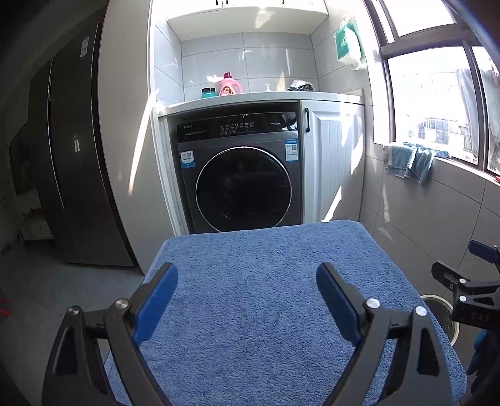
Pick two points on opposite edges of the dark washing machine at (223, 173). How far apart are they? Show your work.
Physical size ≈ 59.3 cm
Edges: (182, 178), (300, 166)
Size in the image = √((300 - 182)² + (178 - 166)²) = 119 px
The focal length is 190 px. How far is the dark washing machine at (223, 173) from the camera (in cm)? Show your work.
Depth = focal length × physical size / size in the image = 190 × 59.3 / 119 = 94.7 cm
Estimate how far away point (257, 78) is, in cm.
126.1
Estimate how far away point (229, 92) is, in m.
1.217
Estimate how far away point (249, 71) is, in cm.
123.5
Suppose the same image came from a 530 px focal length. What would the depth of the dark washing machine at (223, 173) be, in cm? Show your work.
Depth = focal length × physical size / size in the image = 530 × 59.3 / 119 = 264.1 cm
